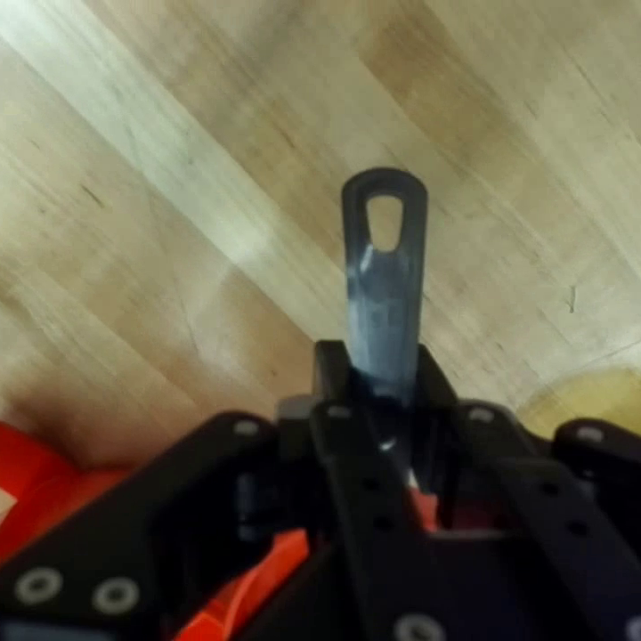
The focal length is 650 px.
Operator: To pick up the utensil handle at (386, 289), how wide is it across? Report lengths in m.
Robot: 0.017
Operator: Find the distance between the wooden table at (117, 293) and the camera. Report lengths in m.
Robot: 0.244
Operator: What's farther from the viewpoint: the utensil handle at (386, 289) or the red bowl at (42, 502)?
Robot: red bowl
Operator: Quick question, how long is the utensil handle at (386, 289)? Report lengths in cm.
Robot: 5.3
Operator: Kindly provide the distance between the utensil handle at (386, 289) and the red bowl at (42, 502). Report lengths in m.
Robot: 0.168
